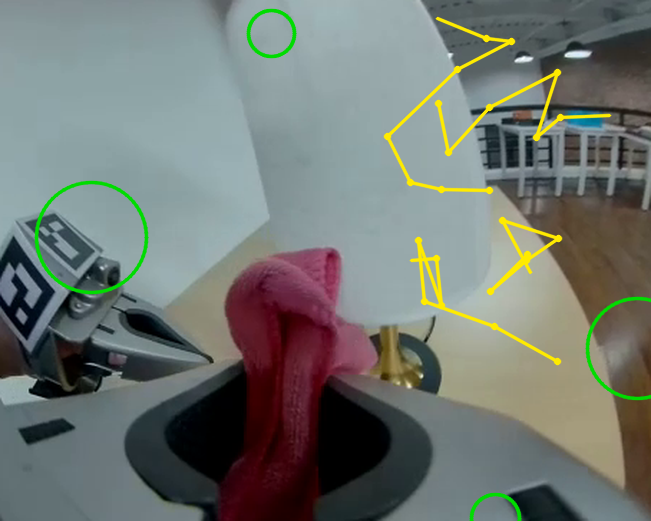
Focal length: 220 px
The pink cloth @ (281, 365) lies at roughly eight centimetres from the camera.
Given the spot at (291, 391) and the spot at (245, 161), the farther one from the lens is the spot at (245, 161).
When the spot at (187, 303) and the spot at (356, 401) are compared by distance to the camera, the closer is the spot at (356, 401).
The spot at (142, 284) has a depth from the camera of fifty-one centimetres.
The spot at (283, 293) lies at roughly nine centimetres from the camera.
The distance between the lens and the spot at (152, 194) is fifty-four centimetres.
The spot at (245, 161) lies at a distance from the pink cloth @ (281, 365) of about one hundred six centimetres.
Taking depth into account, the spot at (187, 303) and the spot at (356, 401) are sixty-seven centimetres apart.
